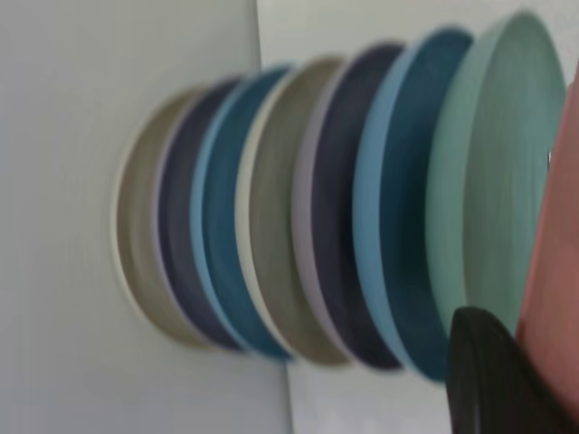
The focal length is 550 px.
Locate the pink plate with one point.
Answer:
(553, 272)

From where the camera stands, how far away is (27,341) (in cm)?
38.0

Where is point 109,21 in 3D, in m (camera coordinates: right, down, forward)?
(-0.140, -0.154, 0.423)

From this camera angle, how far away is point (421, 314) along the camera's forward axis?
28.2 centimetres

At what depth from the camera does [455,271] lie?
24.4cm

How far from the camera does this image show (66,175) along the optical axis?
1.310 ft

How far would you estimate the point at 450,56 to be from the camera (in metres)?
0.31

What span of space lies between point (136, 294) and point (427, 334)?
0.678 ft

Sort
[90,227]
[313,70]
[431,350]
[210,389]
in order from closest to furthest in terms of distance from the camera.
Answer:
[431,350] → [313,70] → [90,227] → [210,389]

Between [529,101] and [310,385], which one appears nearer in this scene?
[529,101]

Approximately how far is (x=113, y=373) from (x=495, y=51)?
345 mm

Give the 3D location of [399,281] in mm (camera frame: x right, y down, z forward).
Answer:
(51, 29, 274)

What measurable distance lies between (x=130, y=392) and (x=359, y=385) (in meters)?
0.20

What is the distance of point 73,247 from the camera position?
0.40 metres

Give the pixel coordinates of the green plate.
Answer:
(498,182)

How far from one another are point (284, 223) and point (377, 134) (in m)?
0.08

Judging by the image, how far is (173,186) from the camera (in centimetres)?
35.2

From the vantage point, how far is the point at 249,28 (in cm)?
52.0

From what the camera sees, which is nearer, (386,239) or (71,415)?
(386,239)
